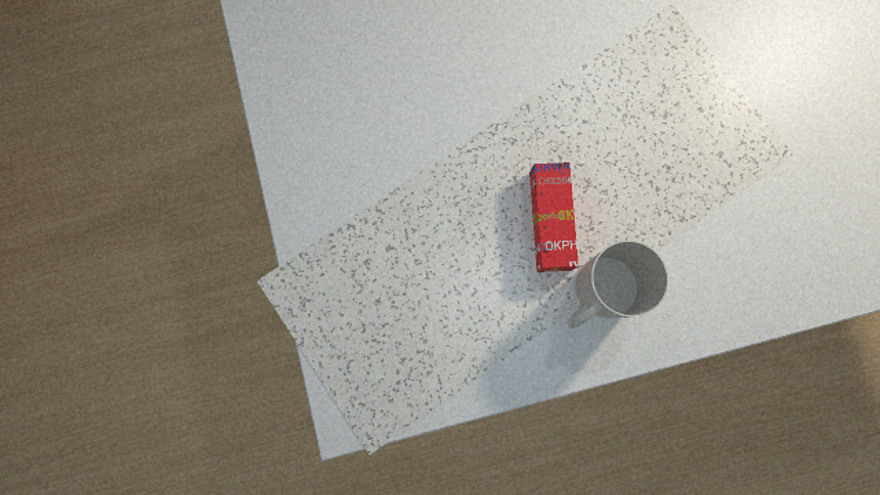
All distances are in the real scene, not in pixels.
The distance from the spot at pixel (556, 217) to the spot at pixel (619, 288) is 12 cm.
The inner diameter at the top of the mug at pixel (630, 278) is 8 cm.
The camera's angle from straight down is 9 deg.
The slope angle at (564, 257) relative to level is 0 deg.
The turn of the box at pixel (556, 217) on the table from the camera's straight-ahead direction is 4 deg.
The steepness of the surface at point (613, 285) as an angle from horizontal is 0 deg.
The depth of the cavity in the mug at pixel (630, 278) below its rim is 9 cm.
